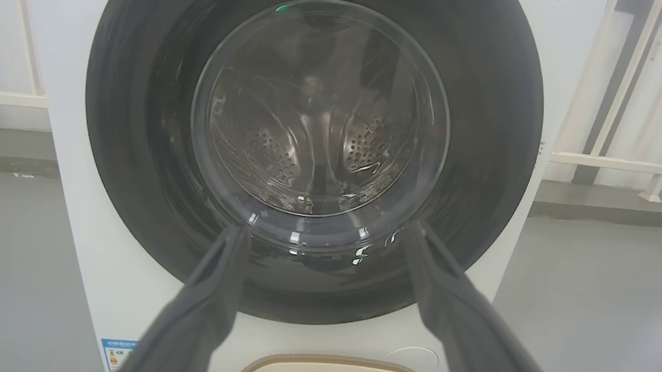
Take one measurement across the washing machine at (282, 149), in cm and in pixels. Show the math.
True size ≈ 59.5 cm
Edges: (56, 149), (550, 149)
Size in the image = 550 − 56 = 494 px
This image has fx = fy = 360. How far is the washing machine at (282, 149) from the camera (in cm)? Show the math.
Distance = focal length × true size / size in the image = 360 × 59.5 / 494 = 43.4 cm
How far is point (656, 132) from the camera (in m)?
1.48
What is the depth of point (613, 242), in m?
1.33
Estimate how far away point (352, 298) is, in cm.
48.7
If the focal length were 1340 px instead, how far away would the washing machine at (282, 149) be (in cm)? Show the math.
Distance = focal length × true size / size in the image = 1340 × 59.5 / 494 = 161.4 cm
